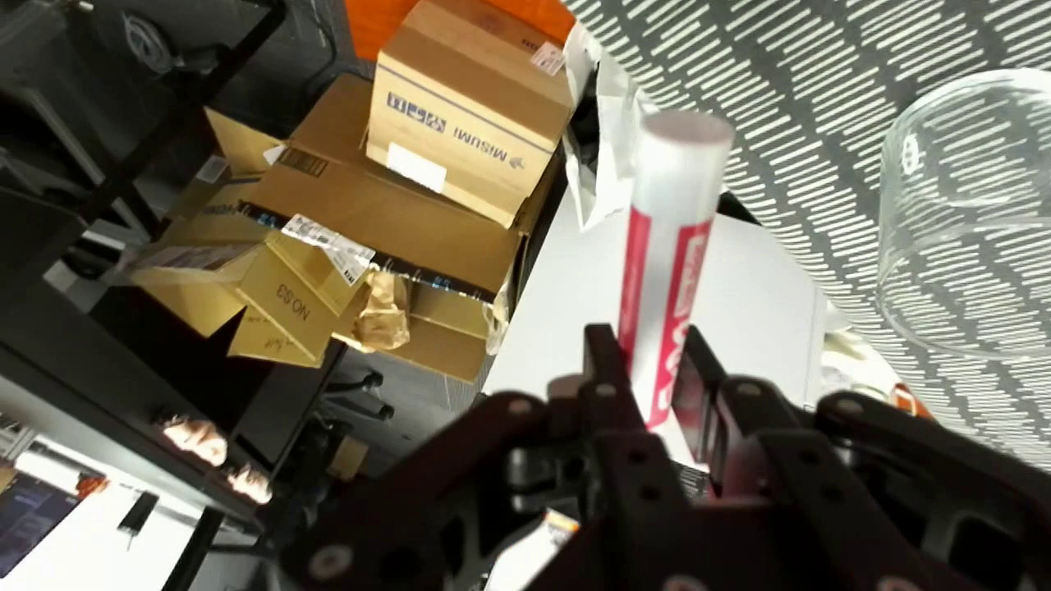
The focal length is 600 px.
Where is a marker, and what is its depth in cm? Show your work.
Pixel: (676, 221)
Edge pixels: (625, 258), (700, 275)
Apparent span = √((700 − 625)² + (275 − 258)²) = 77 px
Physical span ≈ 1.6 cm
Distance = focal length × physical span / apparent span = 600 × 1.6 / 77 = 12.5 cm
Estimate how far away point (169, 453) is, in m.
1.174
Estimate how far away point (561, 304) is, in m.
0.939
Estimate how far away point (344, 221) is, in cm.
103.3
